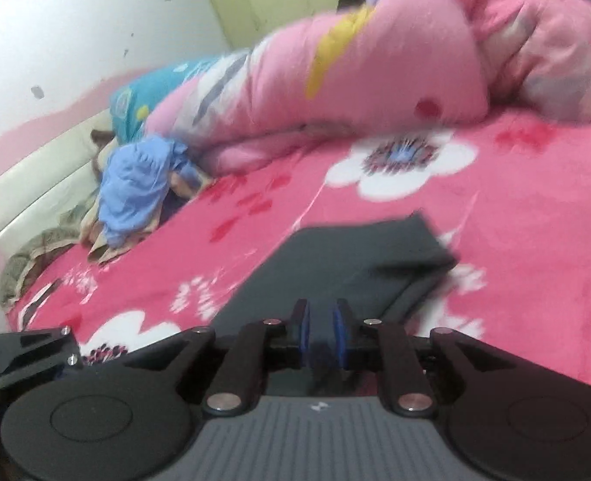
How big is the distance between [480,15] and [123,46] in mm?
1865

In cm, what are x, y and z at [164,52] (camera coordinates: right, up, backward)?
(-85.3, 118.0, -169.5)

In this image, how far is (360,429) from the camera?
5.1 cm

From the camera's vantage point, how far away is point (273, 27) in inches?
75.66

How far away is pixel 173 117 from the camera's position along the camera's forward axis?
736mm

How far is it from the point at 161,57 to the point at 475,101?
1925 mm

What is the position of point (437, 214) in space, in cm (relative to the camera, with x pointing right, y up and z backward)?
(14.9, 2.7, -31.9)

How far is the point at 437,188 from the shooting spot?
0.359 metres

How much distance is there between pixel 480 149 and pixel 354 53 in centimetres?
23.9

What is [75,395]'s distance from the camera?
52mm

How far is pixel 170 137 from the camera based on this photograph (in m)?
0.757

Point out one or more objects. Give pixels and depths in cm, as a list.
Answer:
- cream padded headboard (41, 168): 107.2 cm
- pink quilt (379, 73): 44.5 cm
- bed (553, 268): 19.0 cm

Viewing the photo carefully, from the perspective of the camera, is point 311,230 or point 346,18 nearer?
point 311,230

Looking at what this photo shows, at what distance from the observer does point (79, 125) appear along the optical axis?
1225 millimetres

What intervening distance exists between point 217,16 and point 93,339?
8.265 feet

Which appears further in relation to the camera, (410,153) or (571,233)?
(410,153)

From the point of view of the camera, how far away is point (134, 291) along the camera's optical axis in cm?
45.0

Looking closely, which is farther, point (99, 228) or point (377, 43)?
point (99, 228)
